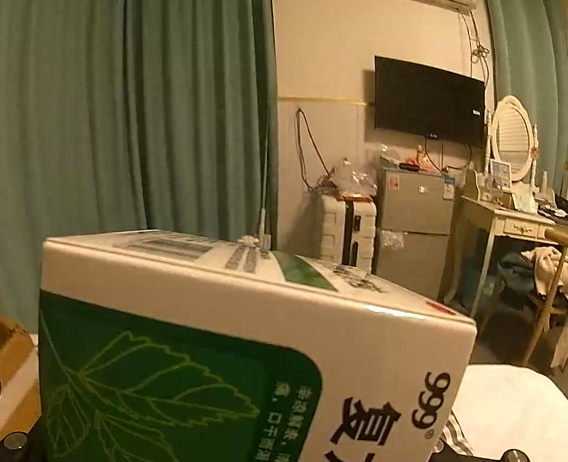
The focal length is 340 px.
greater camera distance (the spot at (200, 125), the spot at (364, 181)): spot at (200, 125)
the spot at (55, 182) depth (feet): 4.1
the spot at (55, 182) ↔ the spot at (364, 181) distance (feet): 4.8
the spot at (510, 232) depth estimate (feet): 4.8
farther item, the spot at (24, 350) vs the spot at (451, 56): spot at (451, 56)
